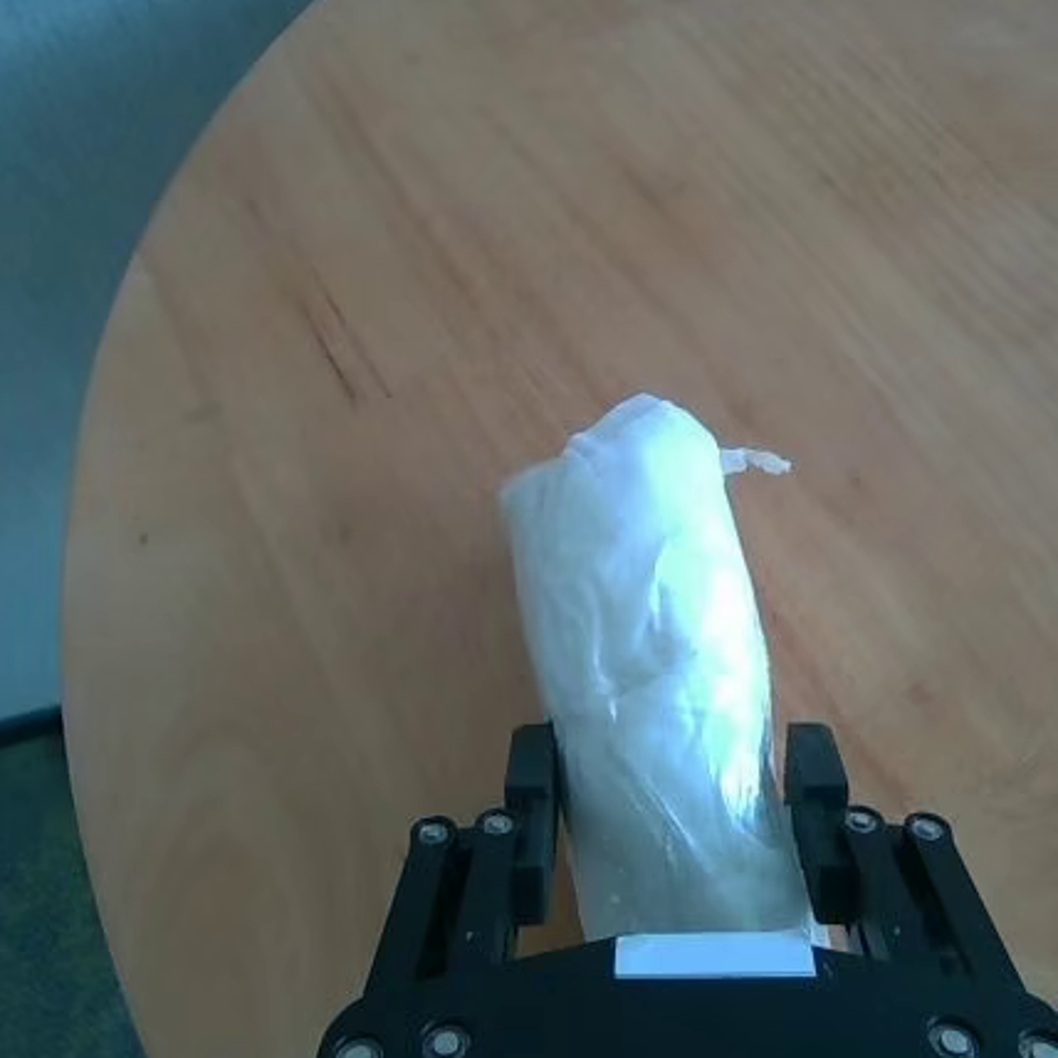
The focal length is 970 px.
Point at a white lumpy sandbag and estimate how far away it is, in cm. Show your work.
Pixel: (636, 594)
Opposite edges: (538, 671), (765, 659)
Apparent size = √((765 - 538)² + (671 - 659)²) = 227 px
Physical size ≈ 4.0 cm
Distance = focal length · physical size / apparent size = 970 · 4.0 / 227 = 17.1 cm
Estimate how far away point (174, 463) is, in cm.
24.7
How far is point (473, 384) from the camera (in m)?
0.254
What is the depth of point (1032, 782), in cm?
20.0
